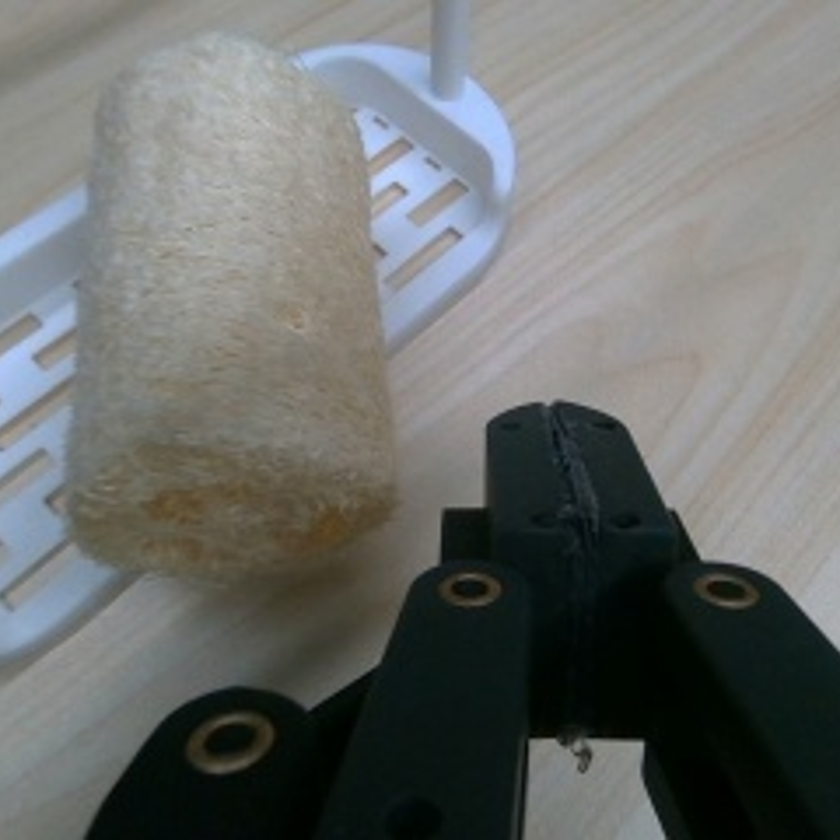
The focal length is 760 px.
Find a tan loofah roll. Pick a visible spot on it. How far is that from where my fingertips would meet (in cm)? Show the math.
Where the fingertips would meet: pixel (548, 470), depth ≈ 11.4 cm
Tan loofah roll: pixel (232, 449), depth ≈ 10.5 cm
Ahead = object depth − fingertip depth = 10.5 − 11.4 = -0.9 cm
Right of the fingertips ≈ -4.4 cm
Down from the fingertips ≈ -0.3 cm
Total distance = √(ahead² + right² + down²) = √((-0.9)² + (-4.4)² + (-0.3)²) = 4.5 cm
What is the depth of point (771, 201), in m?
0.190
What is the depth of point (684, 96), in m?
0.202
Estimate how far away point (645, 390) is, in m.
0.165
